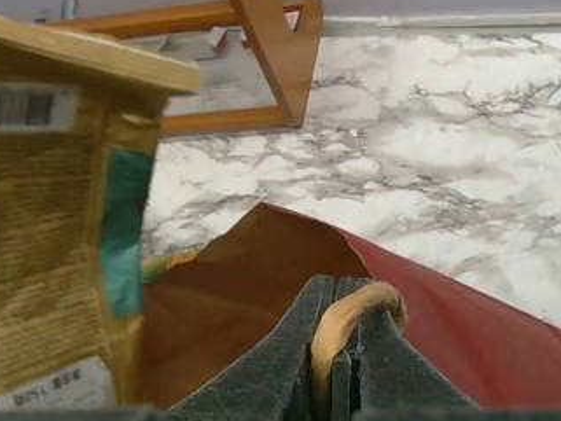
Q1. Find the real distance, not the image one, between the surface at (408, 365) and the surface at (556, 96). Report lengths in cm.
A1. About 61.3cm, straight-line.

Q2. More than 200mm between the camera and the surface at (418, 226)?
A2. Yes

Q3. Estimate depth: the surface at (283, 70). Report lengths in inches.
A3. About 26.6in.

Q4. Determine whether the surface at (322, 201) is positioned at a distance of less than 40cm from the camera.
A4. No

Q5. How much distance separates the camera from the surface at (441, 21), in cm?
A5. Roughly 74.9cm from the viewpoint.

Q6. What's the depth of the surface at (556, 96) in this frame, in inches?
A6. The surface at (556, 96) sits about 25.0in away.

